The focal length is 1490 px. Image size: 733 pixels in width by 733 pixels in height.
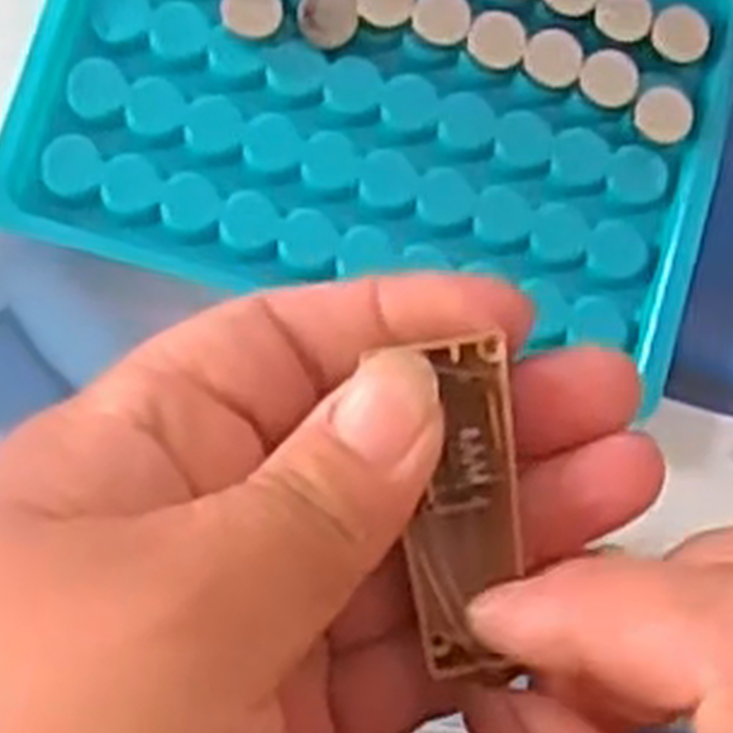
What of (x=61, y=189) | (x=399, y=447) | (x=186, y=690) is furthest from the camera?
(x=61, y=189)

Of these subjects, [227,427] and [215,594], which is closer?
[215,594]

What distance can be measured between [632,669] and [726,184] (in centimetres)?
13.7

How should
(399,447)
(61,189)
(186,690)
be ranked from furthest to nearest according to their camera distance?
(61,189), (399,447), (186,690)

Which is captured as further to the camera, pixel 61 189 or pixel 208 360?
pixel 61 189

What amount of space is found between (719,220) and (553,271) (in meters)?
0.036

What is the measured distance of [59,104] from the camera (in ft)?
0.918

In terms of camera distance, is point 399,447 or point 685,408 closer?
point 399,447

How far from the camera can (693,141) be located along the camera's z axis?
294 millimetres

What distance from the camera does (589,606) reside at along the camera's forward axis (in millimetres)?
192

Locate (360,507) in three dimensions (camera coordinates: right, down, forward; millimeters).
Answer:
(-1, 19, 205)

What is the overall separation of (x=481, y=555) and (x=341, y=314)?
1.68 inches

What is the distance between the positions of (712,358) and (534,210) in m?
0.046

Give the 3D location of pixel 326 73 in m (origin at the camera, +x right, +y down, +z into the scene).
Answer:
(-0.008, -0.056, 0.288)

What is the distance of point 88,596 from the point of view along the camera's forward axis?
181 millimetres

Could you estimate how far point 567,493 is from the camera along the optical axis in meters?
0.228

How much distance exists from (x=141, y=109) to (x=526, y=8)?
0.252 feet

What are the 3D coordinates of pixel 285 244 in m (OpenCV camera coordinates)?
(-0.015, -0.023, 0.282)

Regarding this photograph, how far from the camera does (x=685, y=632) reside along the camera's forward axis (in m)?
0.183

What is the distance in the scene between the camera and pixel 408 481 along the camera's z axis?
8.24 inches

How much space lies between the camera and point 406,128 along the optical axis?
0.947 feet

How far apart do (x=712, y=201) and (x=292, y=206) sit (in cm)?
8.3

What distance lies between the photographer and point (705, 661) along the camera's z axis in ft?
0.595
